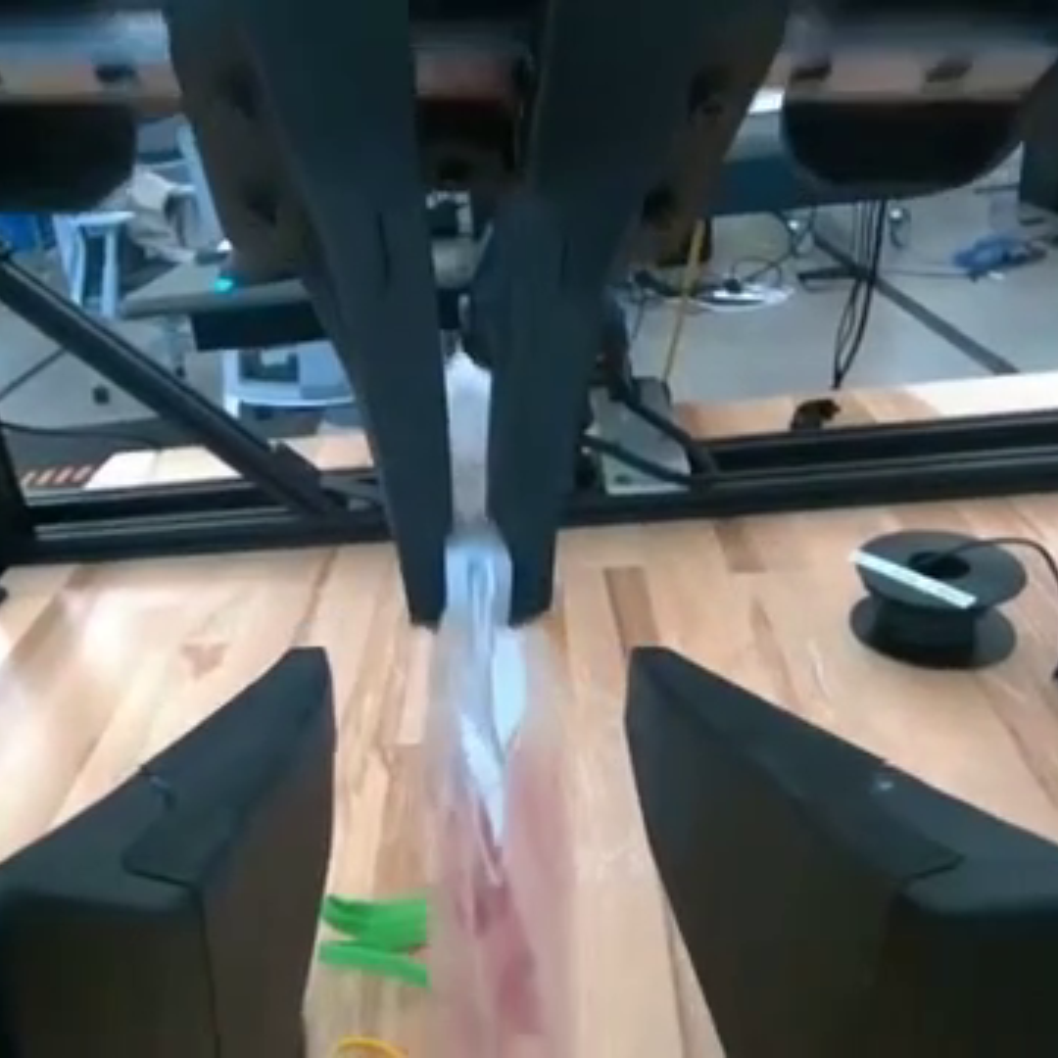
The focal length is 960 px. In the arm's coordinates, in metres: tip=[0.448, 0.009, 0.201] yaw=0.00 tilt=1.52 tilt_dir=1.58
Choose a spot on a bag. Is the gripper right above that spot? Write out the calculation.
Bag: pixel (483, 739)
Going straight down, the gripper lands at: (502, 760)
Error right in the image ≈ -0.002 m
Error up in the image ≈ 0.003 m
Image right, in the arm's axes = (cos(yaw), sin(yaw)) = (cos(0.00), sin(0.00)) = (1.000, 0.000)
Image up, in the arm's axes = (-sin(yaw), cos(yaw)) = (0.000, 1.000)
Move = error right * image right + error up * image up = -0.002 * (1.000, 0.000) + 0.003 * (0.000, 1.000) = (-0.002, 0.003) m
New position = tip + move = (0.448, 0.009) + (-0.002, 0.003) = (0.446, 0.012) m
Length of the move = sqrt((-0.002)^2 + 0.003^2) = 0.004 m
Lined up (within 0.02 m)? 0.004 < 0.02, so yes
